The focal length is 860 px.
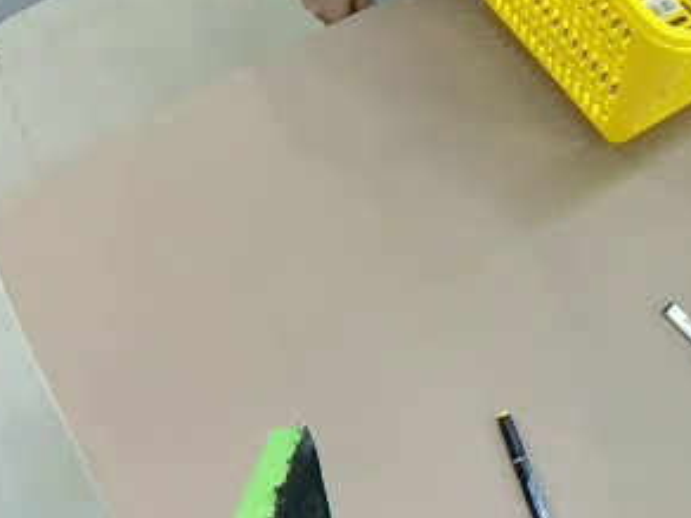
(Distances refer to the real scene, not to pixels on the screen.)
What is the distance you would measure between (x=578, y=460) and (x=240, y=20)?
4.905 ft

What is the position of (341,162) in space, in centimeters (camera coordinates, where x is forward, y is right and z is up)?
(66.1, -0.3, 7.5)

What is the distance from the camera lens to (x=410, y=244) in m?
0.632

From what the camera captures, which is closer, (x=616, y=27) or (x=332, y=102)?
(x=616, y=27)

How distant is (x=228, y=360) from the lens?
0.598 metres

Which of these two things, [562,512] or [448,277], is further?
[448,277]

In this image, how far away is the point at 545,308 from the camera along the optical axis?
60.9cm

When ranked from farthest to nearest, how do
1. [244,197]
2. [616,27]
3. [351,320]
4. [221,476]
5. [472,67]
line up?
[472,67]
[244,197]
[351,320]
[221,476]
[616,27]

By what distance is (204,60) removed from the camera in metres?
1.801

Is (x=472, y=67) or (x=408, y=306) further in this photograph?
(x=472, y=67)

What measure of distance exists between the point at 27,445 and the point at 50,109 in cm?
71.1

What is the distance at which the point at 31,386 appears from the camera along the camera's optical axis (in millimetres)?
1506

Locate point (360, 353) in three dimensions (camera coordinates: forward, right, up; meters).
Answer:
(0.599, 0.010, -0.066)

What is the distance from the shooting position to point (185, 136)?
26.56 inches

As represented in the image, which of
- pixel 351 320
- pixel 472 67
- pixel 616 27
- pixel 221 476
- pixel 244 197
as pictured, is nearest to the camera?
pixel 616 27

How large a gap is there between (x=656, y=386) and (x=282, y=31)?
142.6 centimetres

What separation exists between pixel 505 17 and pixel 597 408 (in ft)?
1.083

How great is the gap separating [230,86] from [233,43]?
1177 millimetres

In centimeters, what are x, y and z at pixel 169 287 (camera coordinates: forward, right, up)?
(62.2, -13.0, -2.2)

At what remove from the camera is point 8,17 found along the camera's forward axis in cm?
186.5

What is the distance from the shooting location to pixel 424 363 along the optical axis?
1.950ft

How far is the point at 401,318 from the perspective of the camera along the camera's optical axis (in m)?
0.609

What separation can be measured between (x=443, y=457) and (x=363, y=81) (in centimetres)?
31.0
